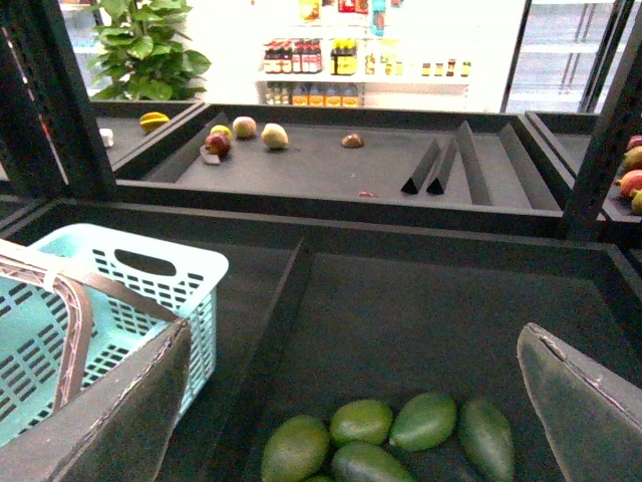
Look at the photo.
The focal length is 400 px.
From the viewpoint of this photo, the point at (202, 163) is 125.2 cm away.
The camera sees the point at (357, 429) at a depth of 48.3 cm.
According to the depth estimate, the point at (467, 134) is 133.2 cm from the camera.
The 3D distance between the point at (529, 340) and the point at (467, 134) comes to 137.0 cm.
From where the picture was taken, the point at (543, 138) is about 117.9 cm away.
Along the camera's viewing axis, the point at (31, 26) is 73.3 cm out.
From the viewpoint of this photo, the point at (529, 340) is 9.7 cm away.
